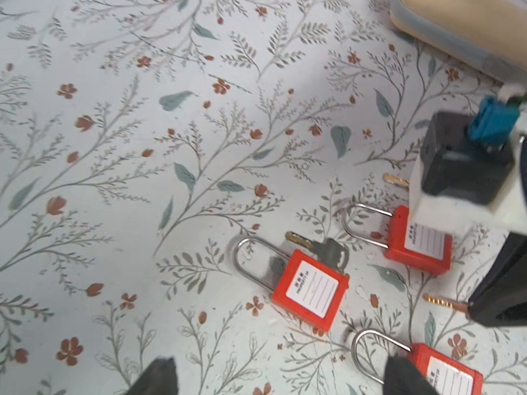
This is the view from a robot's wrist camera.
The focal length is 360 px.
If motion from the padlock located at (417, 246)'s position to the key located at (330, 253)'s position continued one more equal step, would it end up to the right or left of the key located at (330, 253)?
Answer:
left
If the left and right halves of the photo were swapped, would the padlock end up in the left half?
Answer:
yes
